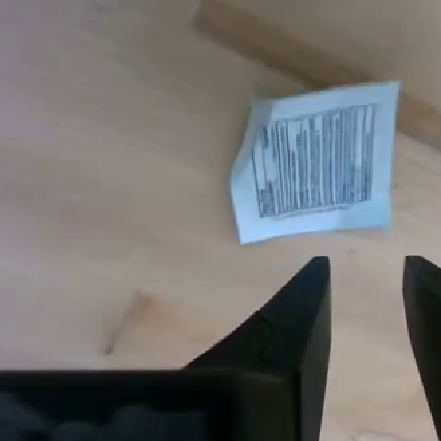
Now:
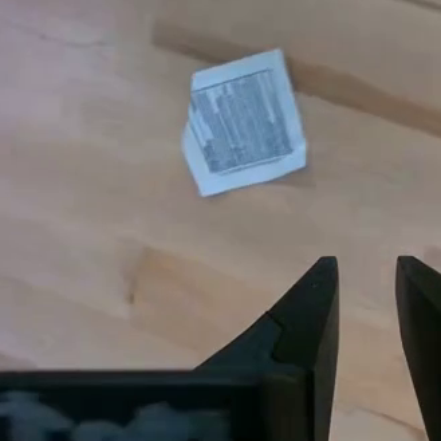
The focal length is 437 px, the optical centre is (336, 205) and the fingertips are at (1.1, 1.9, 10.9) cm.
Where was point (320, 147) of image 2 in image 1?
[402, 197]
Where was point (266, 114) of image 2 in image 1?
[352, 156]
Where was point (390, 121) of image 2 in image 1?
out of view
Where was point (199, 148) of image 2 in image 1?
[254, 188]
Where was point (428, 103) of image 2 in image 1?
out of view
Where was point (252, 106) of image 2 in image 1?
[339, 145]
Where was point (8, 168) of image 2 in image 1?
out of view
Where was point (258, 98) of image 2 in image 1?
[349, 136]
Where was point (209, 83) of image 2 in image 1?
[295, 114]
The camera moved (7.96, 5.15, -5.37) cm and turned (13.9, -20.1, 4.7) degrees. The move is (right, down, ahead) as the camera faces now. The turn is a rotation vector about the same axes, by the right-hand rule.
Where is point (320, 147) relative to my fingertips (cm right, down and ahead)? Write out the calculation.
Same point in image 1: (402, 197)
Lens distortion: small
Without the rotation = (402, 197) rotated by (-13.9, 20.1, -4.7) degrees = (584, 298)
Parallax in x = 584 − 320 = 264 px
Pixels from centre = 584 − 336 = 248 px
Depth = (focal length × move right − pixels from centre × move ahead) / parallax = (437 × 7.96 − 248 × (-5.37)) / 264 = (3478.52 − (-1331.76)) / 264 = 4810.28 / 264 = 18.2 cm
Right of the camera = (x − centre x) × depth / focal length = (320 − 336) × 18.2 / 437 = -0.7 cm
Down from the camera = (y − centre y) × depth / focal length = (147 − 205) × 18.2 / 437 = -2.4 cm
Offset = (right, down, depth) − fingertips = (-0.7, -2.4, 18.2) − (1.1, 1.9, 10.9) = (-1.8, -4.3, 7.3) cm
Between the fingers? no
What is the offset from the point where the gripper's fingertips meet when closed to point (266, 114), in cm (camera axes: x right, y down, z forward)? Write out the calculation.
Same point in image 1: (352, 156)
Lens distortion: small
Without the rotation = (352, 156) rotated by (-13.9, 20.1, -4.7) degrees = (515, 256)
Parallax in x = 515 − 266 = 249 px
Pixels from centre = 515 − 336 = 179 px
Depth = (focal length × move right − pixels from centre × move ahead) / parallax = (437 × 7.96 − 179 × (-5.37)) / 249 = (3478.52 − (-961.23)) / 249 = 4439.75 / 249 = 17.8 cm
Right of the camera = (x − centre x) × depth / focal length = (266 − 336) × 17.8 / 437 = -2.9 cm
Down from the camera = (y − centre y) × depth / focal length = (114 − 205) × 17.8 / 437 = -3.7 cm
Offset = (right, down, depth) − fingertips = (-2.9, -3.7, 17.8) − (1.1, 1.9, 10.9) = (-4.0, -5.6, 6.9) cm
Between the fingers? no
